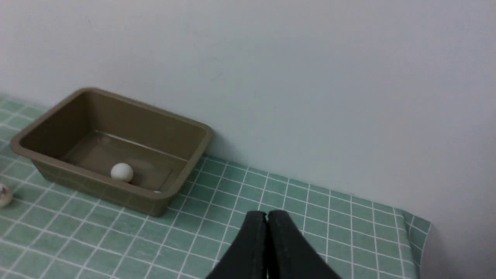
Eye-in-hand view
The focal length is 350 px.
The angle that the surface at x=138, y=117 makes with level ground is 87°.
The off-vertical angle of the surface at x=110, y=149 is 89°.
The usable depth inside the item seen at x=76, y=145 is 10 centimetres.
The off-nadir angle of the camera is 52°.
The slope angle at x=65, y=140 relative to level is 81°.
